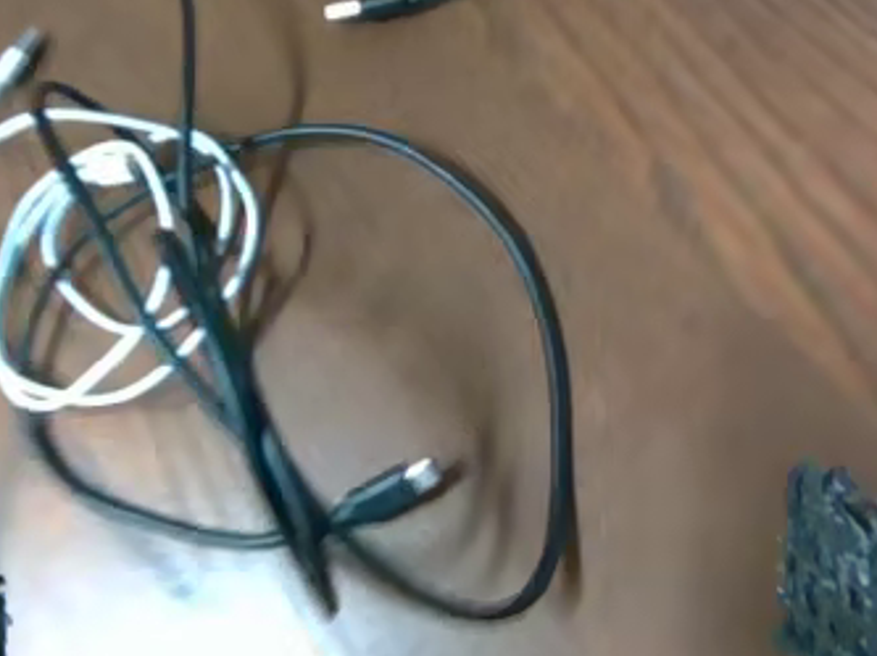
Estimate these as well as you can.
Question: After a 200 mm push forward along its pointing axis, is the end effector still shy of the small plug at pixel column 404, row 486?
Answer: no

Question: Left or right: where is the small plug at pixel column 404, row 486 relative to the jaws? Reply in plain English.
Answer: To bring the tool in line with the small plug at pixel column 404, row 486, nudge it right.

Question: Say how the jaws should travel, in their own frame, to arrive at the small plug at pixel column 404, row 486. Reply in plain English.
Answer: The fingertips will meet the small plug at pixel column 404, row 486 after a gripper-frame move of 13 mm to the right, 87 mm down and 131 mm forward.

